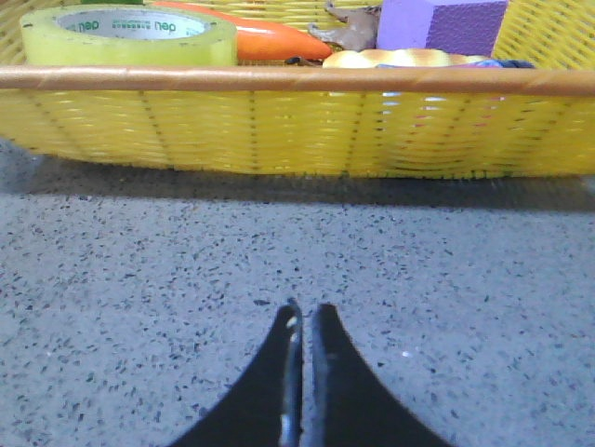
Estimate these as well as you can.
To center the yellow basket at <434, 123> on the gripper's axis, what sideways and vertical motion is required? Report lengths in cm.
right by 5.8 cm; up by 3.8 cm
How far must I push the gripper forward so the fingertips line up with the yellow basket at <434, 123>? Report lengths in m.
around 0.099 m
